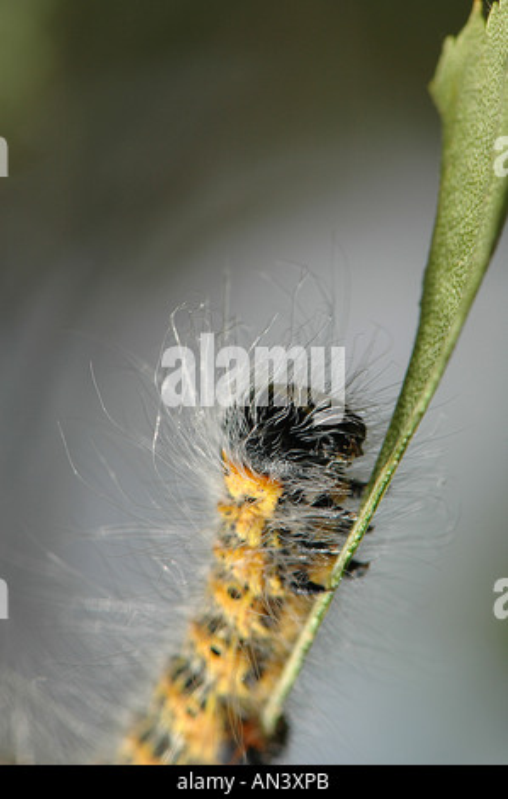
**Question:** Where along the depth axis is the caterpillar @ (255,582), counting from the camera?
(a) 2.2 cm
(b) 4.8 cm
**Answer:** (b)

